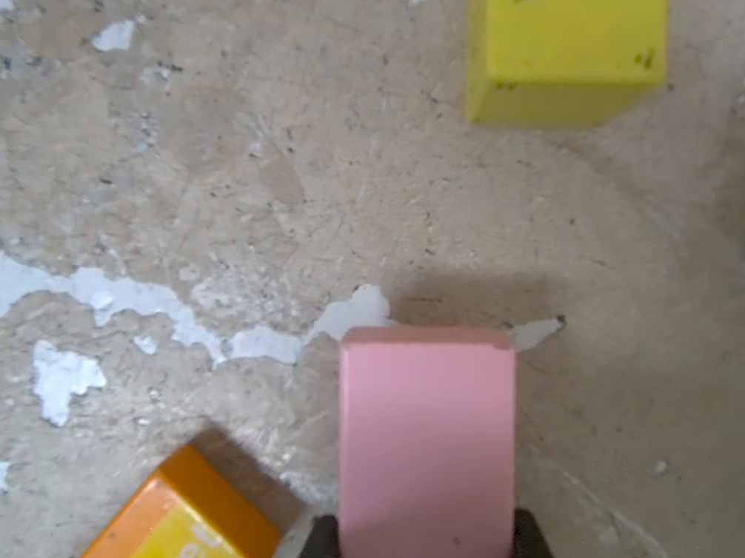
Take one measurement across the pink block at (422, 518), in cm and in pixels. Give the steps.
Real size ≈ 2.9 cm
Edge pixels: (338, 517), (511, 520)
Size in the image = √((511 - 338)² + (520 - 517)²) = 173 px
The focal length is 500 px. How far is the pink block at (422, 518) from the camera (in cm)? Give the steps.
Depth = focal length · real size / size in the image = 500 · 2.9 / 173 = 8.4 cm
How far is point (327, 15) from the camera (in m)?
0.11
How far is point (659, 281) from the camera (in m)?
0.11
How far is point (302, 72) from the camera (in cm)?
10.7
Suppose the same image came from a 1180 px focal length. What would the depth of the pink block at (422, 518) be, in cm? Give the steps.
Depth = focal length · real size / size in the image = 1180 · 2.9 / 173 = 19.8 cm
